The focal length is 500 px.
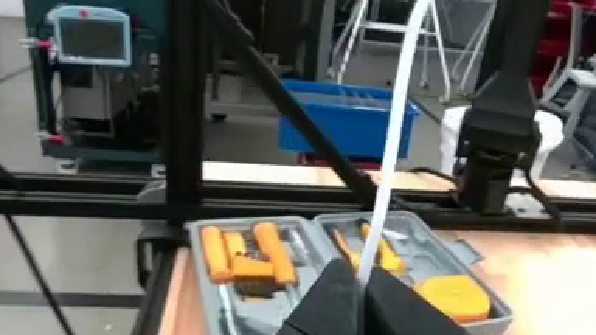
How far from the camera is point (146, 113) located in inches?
101.80

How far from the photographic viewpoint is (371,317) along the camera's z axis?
0.279 ft

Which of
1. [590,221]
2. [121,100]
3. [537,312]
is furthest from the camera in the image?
[121,100]

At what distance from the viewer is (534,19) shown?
1.674ft

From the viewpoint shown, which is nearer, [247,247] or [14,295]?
[247,247]

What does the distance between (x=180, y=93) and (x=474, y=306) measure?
1.104 feet

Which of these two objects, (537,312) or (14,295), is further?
(14,295)

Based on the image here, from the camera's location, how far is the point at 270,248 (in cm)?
47.4

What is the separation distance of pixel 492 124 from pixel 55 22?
1.982 m

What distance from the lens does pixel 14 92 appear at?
342.7 centimetres

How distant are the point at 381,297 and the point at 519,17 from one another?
0.506 m

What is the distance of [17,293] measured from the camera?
1.561 meters

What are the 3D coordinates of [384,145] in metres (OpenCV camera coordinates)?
(0.339, -0.086, 1.974)

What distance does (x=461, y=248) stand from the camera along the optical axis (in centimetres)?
49.2

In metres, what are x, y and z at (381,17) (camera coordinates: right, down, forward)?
(0.773, -1.383, 4.725)

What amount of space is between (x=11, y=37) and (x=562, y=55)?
4961 millimetres

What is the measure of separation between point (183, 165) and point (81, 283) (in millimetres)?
1318

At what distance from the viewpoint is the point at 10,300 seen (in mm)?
1536

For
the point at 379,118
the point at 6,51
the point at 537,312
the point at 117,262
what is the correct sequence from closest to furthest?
the point at 537,312 → the point at 117,262 → the point at 379,118 → the point at 6,51

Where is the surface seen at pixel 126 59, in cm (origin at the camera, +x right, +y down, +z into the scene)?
(-70.8, -44.3, 212.1)

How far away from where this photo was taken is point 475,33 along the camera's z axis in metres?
4.784

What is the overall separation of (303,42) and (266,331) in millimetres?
2818

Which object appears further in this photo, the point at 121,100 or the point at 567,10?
the point at 567,10
